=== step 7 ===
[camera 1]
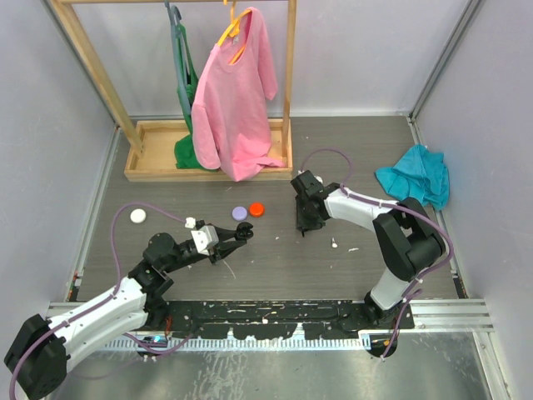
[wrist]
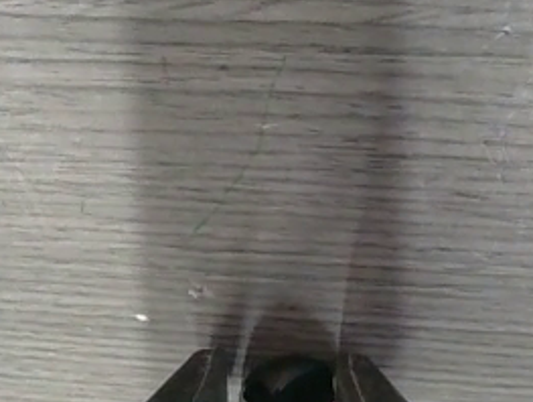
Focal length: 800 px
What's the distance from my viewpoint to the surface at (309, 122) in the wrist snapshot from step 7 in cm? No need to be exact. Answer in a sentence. The estimated depth of the surface at (309, 122) in the wrist snapshot from step 7 from the camera is 13 cm.
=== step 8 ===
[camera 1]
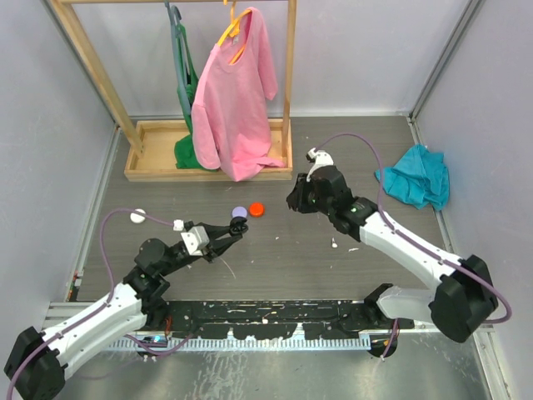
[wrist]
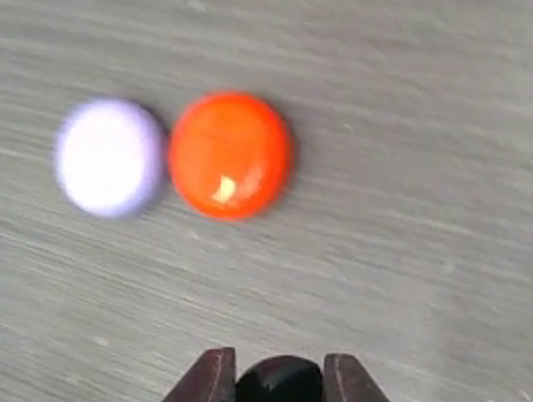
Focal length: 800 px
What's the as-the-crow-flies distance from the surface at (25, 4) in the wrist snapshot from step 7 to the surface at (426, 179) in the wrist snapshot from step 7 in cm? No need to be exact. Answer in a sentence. The surface at (426, 179) in the wrist snapshot from step 7 lies at a distance from the surface at (25, 4) in the wrist snapshot from step 7 of about 7 cm.
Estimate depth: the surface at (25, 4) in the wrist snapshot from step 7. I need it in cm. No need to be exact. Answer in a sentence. In camera coordinates, the surface at (25, 4) in the wrist snapshot from step 7 has a depth of 12 cm.
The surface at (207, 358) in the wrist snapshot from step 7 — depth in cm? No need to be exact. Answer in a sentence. Seen from the camera, the surface at (207, 358) in the wrist snapshot from step 7 lies at a depth of 14 cm.
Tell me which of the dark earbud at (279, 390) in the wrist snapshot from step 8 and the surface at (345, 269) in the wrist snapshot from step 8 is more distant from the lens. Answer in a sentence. Of the dark earbud at (279, 390) in the wrist snapshot from step 8 and the surface at (345, 269) in the wrist snapshot from step 8, the more distant from the viewpoint is the surface at (345, 269) in the wrist snapshot from step 8.
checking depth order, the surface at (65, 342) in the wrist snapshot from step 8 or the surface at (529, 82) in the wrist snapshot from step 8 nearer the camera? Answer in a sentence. For the surface at (65, 342) in the wrist snapshot from step 8 versus the surface at (529, 82) in the wrist snapshot from step 8, closer to the camera is the surface at (529, 82) in the wrist snapshot from step 8.
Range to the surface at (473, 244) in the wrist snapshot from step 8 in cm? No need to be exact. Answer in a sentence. Relative to the camera, the surface at (473, 244) in the wrist snapshot from step 8 sits at a depth of 28 cm.
